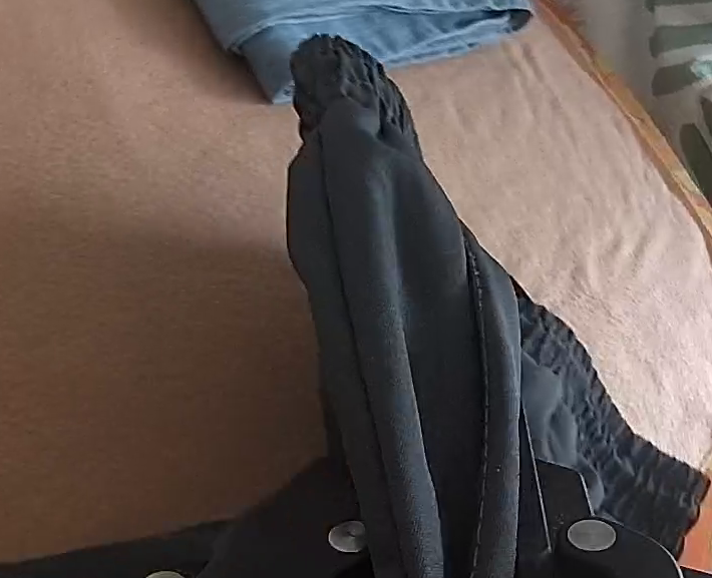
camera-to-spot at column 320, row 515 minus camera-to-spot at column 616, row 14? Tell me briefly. Around -0.441 meters, I think.
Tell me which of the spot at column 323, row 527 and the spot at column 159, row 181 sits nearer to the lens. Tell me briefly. The spot at column 323, row 527, I think.
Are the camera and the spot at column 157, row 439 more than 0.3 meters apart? Nope.
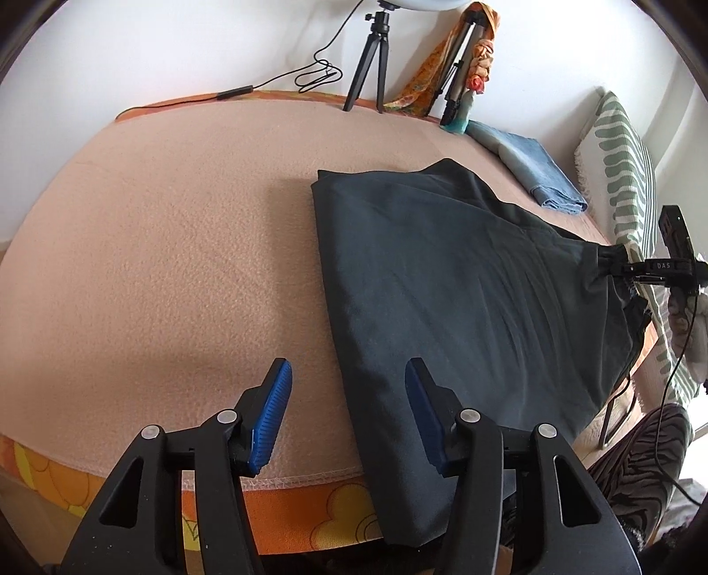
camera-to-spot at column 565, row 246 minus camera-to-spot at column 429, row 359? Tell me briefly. Around 0.107 meters, I think.
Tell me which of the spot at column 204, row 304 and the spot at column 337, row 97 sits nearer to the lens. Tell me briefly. The spot at column 204, row 304, I think.
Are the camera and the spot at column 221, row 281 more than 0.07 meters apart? Yep.
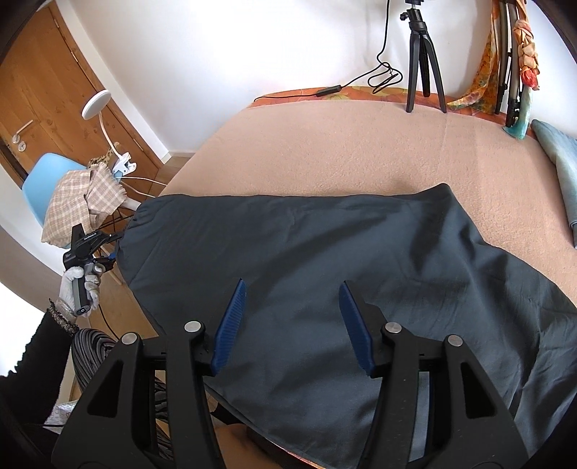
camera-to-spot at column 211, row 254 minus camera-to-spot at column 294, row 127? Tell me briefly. Around -0.133 meters, I think.
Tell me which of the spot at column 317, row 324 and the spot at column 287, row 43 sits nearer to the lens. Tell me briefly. The spot at column 317, row 324, I think.
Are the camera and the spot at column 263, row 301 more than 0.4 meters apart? Nope.
